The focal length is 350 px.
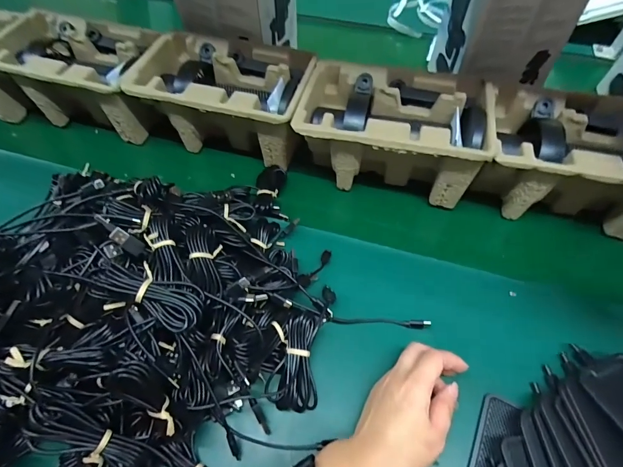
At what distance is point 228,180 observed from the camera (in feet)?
1.679

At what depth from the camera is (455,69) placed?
53.9 centimetres

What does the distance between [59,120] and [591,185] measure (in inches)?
29.63

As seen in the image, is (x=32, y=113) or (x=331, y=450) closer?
(x=331, y=450)

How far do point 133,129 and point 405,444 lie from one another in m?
0.522

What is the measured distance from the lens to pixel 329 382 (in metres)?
0.379

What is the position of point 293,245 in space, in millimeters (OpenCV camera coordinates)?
(-22, 15, 445)

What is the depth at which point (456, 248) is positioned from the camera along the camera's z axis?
509 mm

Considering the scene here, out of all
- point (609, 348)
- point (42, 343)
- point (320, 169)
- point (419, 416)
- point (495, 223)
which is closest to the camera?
point (419, 416)

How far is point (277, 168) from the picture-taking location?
1.642ft

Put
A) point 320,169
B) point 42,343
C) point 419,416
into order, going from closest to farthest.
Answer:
point 419,416 → point 42,343 → point 320,169

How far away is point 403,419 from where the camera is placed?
276mm

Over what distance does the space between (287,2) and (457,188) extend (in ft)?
1.313

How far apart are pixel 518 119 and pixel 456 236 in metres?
0.168

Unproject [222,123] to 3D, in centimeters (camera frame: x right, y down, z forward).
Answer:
(-12.5, -15.5, 50.0)

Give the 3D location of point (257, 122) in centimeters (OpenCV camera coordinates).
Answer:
(-6.8, -13.8, 44.1)

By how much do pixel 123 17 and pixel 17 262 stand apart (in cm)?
119.2

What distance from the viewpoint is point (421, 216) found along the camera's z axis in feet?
1.692

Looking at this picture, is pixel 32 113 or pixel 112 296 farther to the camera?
pixel 32 113

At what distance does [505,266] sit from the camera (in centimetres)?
48.9

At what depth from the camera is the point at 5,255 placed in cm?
31.2

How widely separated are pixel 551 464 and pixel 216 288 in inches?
12.78

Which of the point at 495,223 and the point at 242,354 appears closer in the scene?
the point at 242,354
